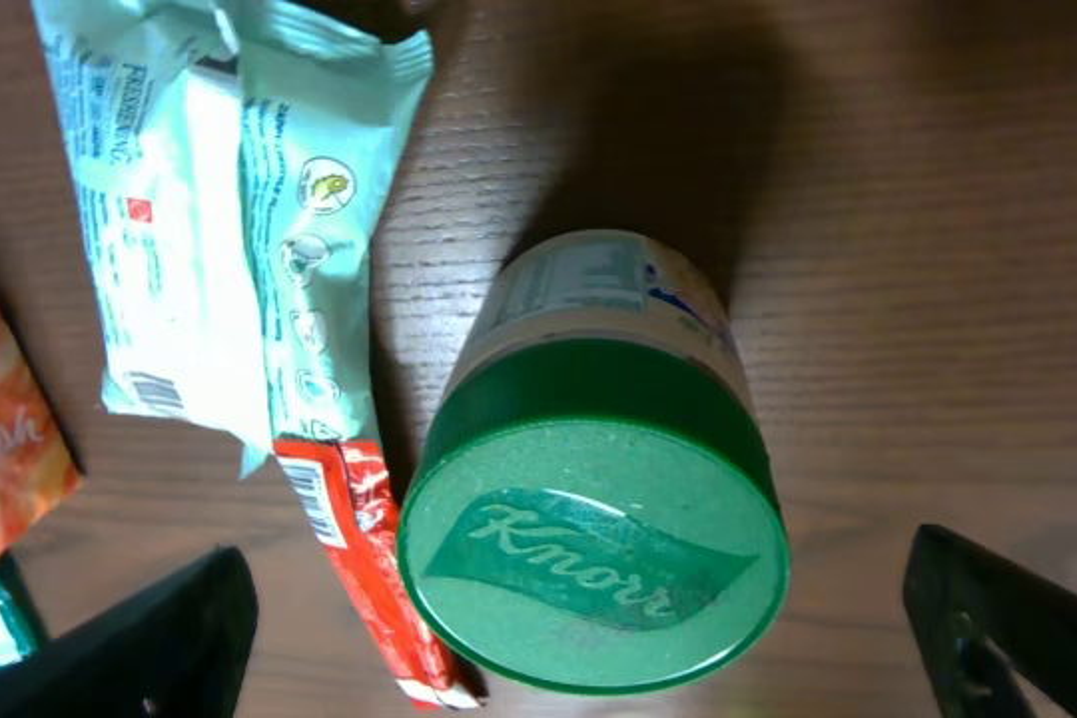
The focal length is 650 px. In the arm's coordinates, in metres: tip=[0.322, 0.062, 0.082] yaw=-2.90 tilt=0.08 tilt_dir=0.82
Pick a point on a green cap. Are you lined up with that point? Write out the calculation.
Green cap: at (595, 545)
Spot straight below the gripper: (568, 544)
Error right in the picture ~ 0.004 m
Error up in the picture ~ 0.000 m
Picture right, in the arm's axes = (cos(yaw), sin(yaw)) = (cos(-2.90), sin(-2.90)) = (-0.971, -0.239)
Picture up, in the arm's axes = (-sin(yaw), cos(yaw)) = (0.239, -0.971)
Move = error right * picture right + error up * picture up = 0.004 * (-0.971, -0.239) + 0.000 * (0.239, -0.971) = (-0.004, -0.001) m
New position = tip + move = (0.322, 0.062) + (-0.004, -0.001) = (0.318, 0.061) m
Distance to move = sqrt((-0.004)**2 + (-0.001)**2) = 0.004 m
Lined up (within 0.02 m)? 0.004 < 0.02, so yes
